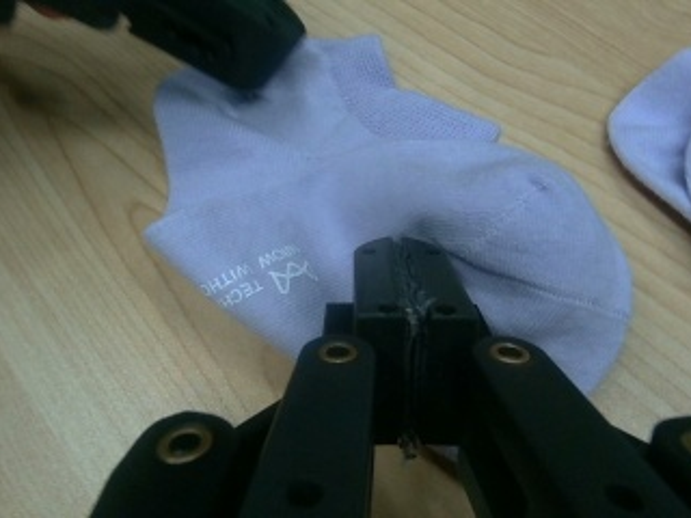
Report the depth value at the spot at <469, 72>. Measure in millimetres. -> 150
The spot at <3, 111> vs the spot at <445, 257>: is the first one farther from the camera? -> yes
What depth would a depth sensor at the camera report for the spot at <357, 311>, in millimetres? -> 77
Which would the camera see as farther away: the spot at <592, 419> or the spot at <91, 134>? -> spot at <91, 134>
I need the actual distance from the spot at <3, 111> to the spot at <648, 428>, not the on-screen one. Measure in millimetres. -> 201
How far is the spot at <648, 428> from me, looking through this camera, in millimetres? -> 99
How much is the distance from the spot at <592, 419> to the spot at <357, 311>, in millimetres? -> 37
